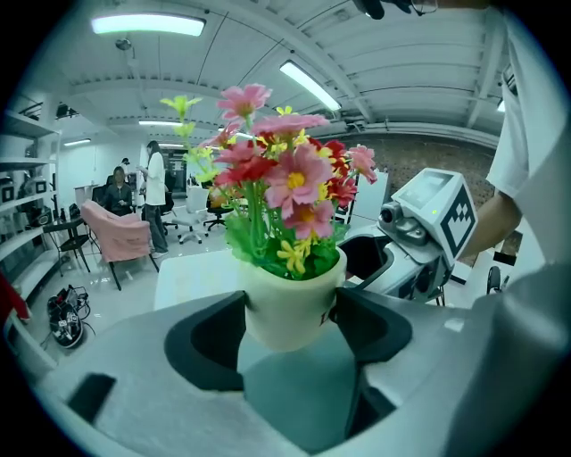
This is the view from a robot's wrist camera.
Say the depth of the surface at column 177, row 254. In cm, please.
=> Estimated at 157.8 centimeters.
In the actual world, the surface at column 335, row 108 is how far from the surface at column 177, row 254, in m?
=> Somewhere around 3.401 meters.
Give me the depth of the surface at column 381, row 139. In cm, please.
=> Depth: 234.1 centimeters.
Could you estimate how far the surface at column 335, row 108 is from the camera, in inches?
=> It's roughly 70.8 inches from the lens.
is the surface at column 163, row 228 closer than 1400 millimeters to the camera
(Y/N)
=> N
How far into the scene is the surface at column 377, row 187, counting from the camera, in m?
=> Approximately 2.083 meters.
